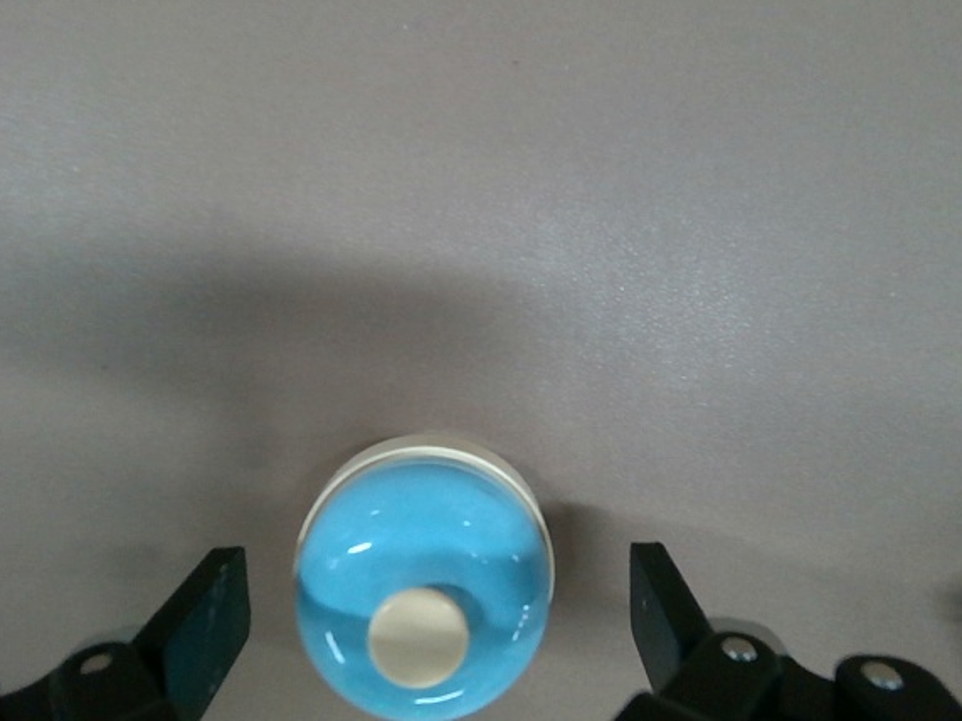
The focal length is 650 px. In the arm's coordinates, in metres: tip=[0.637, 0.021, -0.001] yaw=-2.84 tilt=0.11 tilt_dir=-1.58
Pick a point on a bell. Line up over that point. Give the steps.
Bell: at (429, 547)
Going straight down, the gripper lands at: (438, 557)
Gap right in the picture ≈ -0.001 m
Gap up in the picture ≈ 0.013 m
Picture right, in the arm's axes = (cos(yaw), sin(yaw)) = (cos(-2.84), sin(-2.84)) = (-0.955, -0.297)
Picture up, in the arm's axes = (-sin(yaw), cos(yaw)) = (0.297, -0.955)
Move = gap right × picture right + gap up × picture up = -0.001 × (-0.955, -0.297) + 0.013 × (0.297, -0.955) = (0.005, -0.012) m
New position = tip + move = (0.637, 0.021) + (0.005, -0.012) = (0.642, 0.009) m
Length of the move = √(0.005² + (-0.012)²) = 0.013 m
Already lined up (within 0.02 m)? 0.013 < 0.02, so yes
